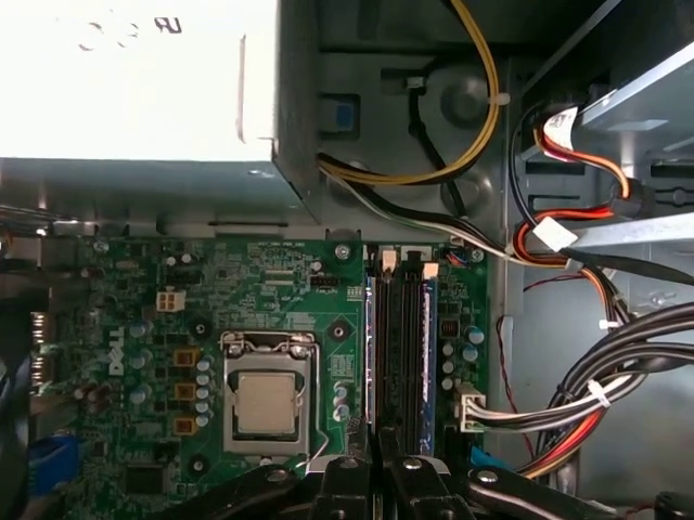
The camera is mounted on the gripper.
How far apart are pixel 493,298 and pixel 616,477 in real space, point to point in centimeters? 13.2 cm or so.
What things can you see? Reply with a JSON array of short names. ["circuit board", "processor", "memory modules", "metal box", "bundled cables", "computer case", "gripper"]
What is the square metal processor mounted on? The processor is mounted on the green circuit board.
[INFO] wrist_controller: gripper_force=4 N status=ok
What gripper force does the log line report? The log line reports a gripper force of 4 N.
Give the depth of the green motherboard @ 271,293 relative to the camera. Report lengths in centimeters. The green motherboard @ 271,293 sits about 23.3 cm away.
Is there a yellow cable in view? Yes, there is.
